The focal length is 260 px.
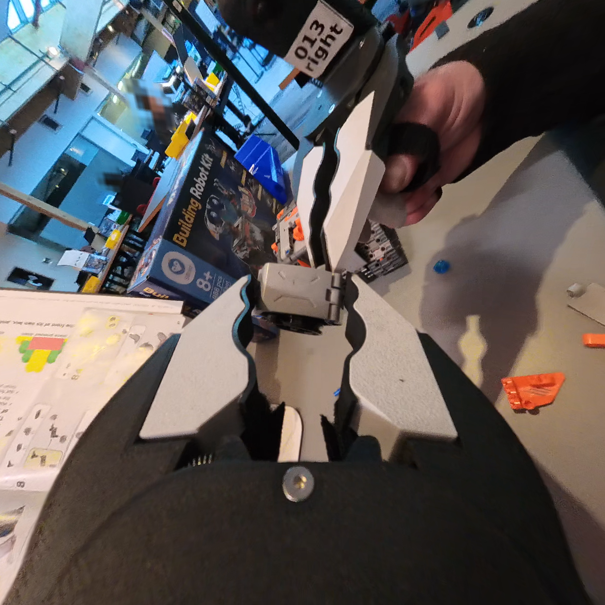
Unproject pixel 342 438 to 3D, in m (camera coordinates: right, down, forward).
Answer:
(0.045, 0.152, 0.290)

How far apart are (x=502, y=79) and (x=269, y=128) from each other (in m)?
3.723

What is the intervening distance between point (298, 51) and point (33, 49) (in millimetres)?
7793

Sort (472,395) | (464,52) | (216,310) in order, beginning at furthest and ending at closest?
(464,52) → (216,310) → (472,395)

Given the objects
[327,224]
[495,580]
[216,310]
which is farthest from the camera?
[327,224]

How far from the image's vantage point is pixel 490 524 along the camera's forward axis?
44 mm

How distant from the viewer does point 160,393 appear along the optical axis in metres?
0.070

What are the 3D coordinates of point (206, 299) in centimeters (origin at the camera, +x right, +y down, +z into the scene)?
(-13.4, -0.4, 35.8)

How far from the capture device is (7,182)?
4.868 metres

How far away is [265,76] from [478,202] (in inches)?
221.35

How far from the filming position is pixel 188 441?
2.37 inches

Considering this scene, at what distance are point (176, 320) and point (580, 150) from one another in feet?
1.452

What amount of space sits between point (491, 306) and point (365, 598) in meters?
0.280

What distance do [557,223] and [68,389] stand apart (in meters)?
0.509

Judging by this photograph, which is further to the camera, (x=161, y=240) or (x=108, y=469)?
(x=161, y=240)

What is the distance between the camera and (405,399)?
0.069m

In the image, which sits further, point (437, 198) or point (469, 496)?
point (437, 198)

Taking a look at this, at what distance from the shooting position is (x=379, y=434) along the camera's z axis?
0.065 metres

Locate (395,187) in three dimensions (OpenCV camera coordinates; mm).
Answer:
(53, -66, 150)

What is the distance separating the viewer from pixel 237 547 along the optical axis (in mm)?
42

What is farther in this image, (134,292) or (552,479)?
(134,292)

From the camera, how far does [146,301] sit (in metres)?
0.328

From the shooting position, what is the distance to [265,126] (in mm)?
3375
